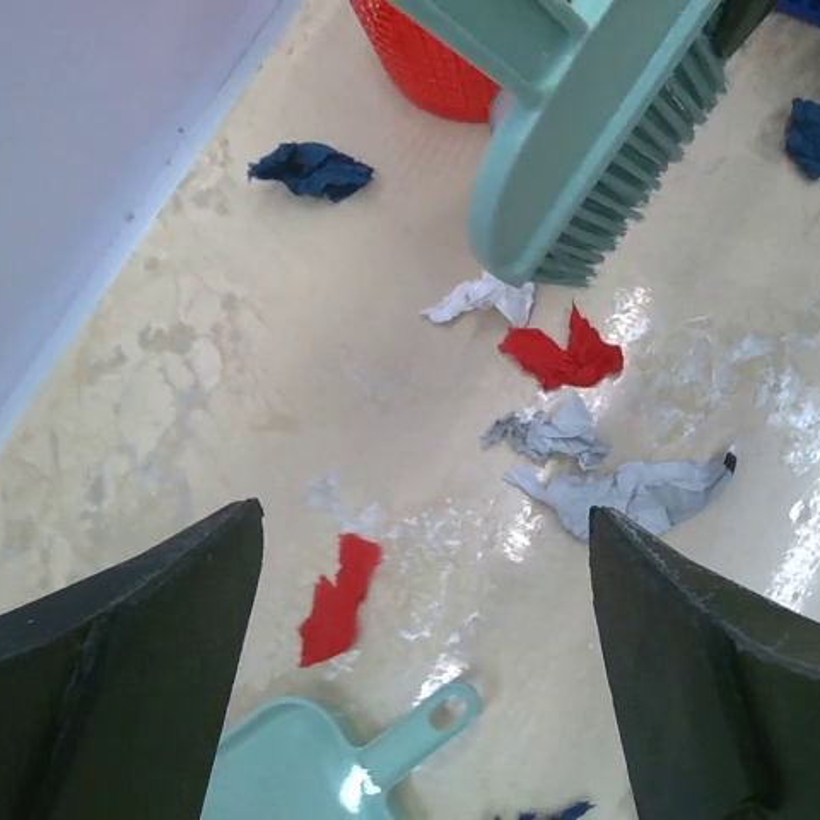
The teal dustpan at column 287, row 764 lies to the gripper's left.
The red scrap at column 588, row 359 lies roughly 32.2cm from the fingertips.
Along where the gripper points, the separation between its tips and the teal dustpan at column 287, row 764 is 3.1cm.
